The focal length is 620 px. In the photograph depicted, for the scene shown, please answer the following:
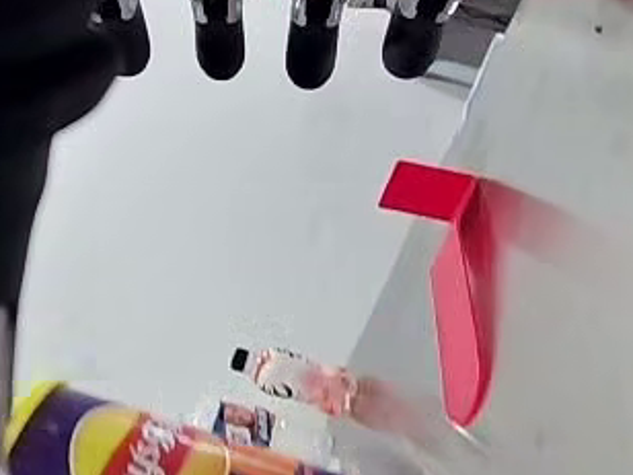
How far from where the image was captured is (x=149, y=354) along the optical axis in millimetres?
1037

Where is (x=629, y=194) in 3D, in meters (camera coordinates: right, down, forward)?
(0.138, -0.021, 0.307)

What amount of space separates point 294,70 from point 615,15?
26.2cm

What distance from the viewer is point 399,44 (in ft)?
0.556

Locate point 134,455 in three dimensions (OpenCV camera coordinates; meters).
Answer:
(-0.051, 0.061, 0.176)

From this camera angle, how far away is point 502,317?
0.403m

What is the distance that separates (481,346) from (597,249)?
4.67 inches

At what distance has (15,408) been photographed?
17.6 centimetres

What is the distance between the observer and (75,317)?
1.024 m

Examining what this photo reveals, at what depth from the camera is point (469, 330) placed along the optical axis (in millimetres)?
444

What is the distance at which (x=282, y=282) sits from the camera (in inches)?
44.56

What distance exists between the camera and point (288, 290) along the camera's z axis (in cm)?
113.0

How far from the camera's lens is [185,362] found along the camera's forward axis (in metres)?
1.049

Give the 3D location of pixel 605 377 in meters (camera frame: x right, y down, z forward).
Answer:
(0.118, 0.057, 0.292)

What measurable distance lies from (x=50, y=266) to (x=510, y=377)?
2.856ft
